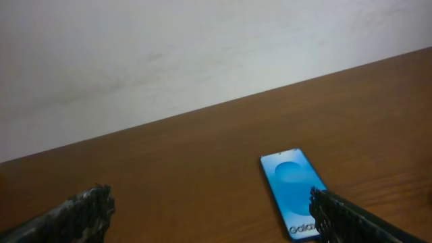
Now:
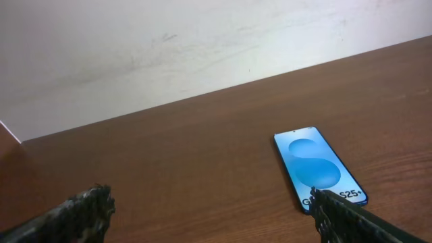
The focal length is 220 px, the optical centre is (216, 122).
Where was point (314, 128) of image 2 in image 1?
[298, 150]
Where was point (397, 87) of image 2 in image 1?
[375, 106]
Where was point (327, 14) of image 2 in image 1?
[308, 34]
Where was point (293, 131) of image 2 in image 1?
[279, 153]
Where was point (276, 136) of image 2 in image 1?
[262, 158]
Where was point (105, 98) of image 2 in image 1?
[90, 117]
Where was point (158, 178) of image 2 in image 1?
[146, 205]
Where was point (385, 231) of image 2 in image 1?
on the gripper
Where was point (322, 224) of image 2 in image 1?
on the gripper
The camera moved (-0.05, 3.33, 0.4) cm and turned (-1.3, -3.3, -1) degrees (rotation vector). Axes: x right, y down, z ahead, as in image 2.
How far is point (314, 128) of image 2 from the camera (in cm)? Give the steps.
Same point in image 1: (298, 150)
Lens distortion: small
Corrected for the turn = (298, 150) rotated by (1.3, 3.3, 1) degrees = (312, 147)
Shift in y = 147 - 128 = 19 px
Pixels from centre = 147 - 122 = 25 px
Depth = (focal length · move down - pixels from centre · move ahead) / shift = (220 · 3.33 - 25 · 0.4) / 19 = (732.6 - 10) / 19 = 722.6 / 19 = 38.0 cm
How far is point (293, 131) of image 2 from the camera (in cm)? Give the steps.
Same point in image 1: (279, 153)
Lens distortion: small
Corrected for the turn = (279, 153) rotated by (1.3, 3.3, 1) degrees = (292, 150)
Shift in y = 150 - 131 = 19 px
Pixels from centre = 150 - 122 = 28 px
Depth = (focal length · move down - pixels from centre · move ahead) / shift = (220 · 3.33 - 28 · 0.4) / 19 = (732.6 - 11.2) / 19 = 721.4 / 19 = 38.0 cm
